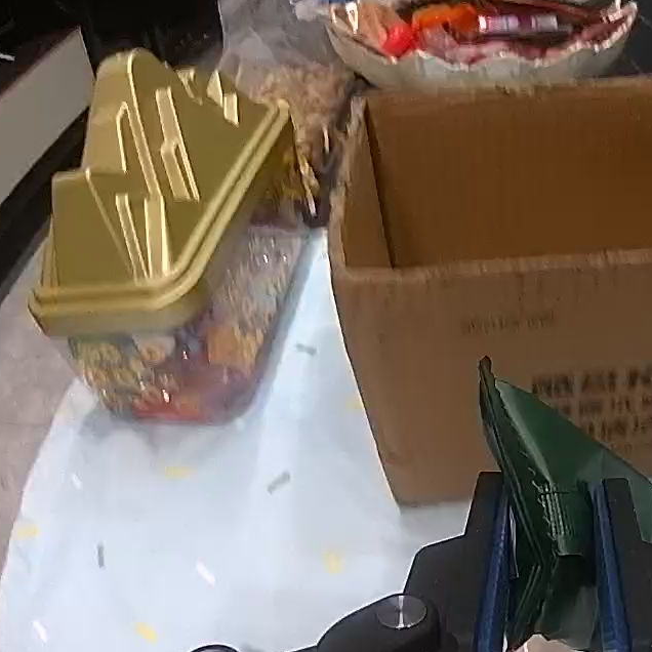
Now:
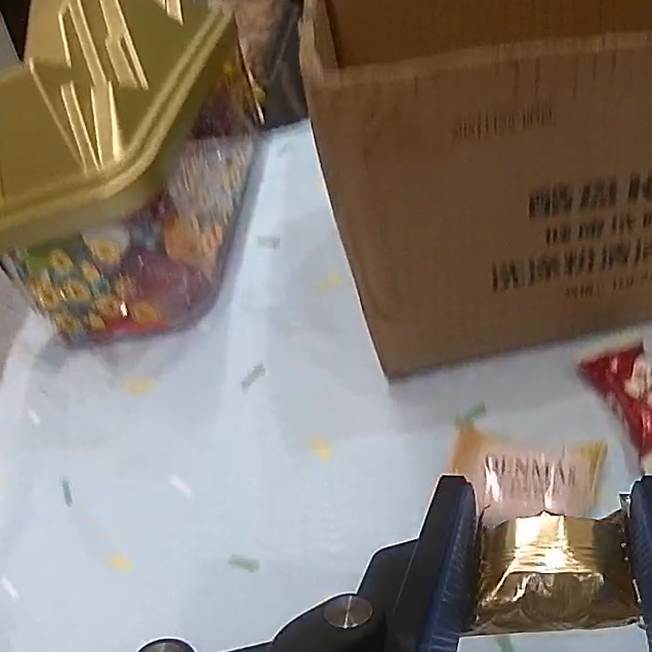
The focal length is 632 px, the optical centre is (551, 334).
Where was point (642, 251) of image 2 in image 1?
[640, 426]
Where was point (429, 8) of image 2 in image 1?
[468, 152]
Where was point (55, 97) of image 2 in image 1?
[110, 206]
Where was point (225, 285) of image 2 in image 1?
[261, 388]
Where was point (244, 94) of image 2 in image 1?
[297, 188]
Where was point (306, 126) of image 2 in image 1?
hidden
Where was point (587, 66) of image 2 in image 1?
[589, 281]
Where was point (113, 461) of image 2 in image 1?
[145, 537]
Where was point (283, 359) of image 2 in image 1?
[307, 470]
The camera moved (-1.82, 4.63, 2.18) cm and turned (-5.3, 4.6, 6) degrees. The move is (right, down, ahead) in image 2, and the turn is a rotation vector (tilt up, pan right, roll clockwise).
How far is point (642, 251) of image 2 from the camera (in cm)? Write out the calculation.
Same point in image 1: (640, 426)
Lens distortion: small
With the camera's turn undone = (640, 426) rotated by (5.3, -4.6, -6) degrees = (594, 360)
Disparity in y = 360 - 251 = 109 px
Pixels from centre = 360 - 334 = 26 px
Depth = (focal length * move down - pixels from centre * move ahead) / disparity = (632 * 4.63 - 26 * 2.18) / 109 = (2926.16 - 56.68) / 109 = 2869.48 / 109 = 26.3 cm
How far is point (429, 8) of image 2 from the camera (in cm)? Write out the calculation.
Same point in image 1: (468, 152)
Lens distortion: too large to triangulate
Depth ≈ 28.5 cm
